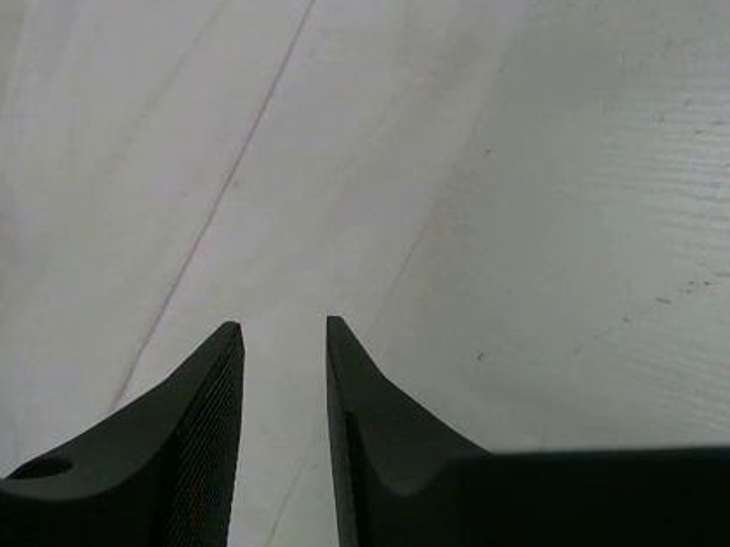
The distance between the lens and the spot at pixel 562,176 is 22.2 cm.
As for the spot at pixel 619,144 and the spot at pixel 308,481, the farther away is the spot at pixel 308,481.
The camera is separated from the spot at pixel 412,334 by 23.9 cm.
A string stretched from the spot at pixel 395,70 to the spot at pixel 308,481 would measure 15.3 cm.
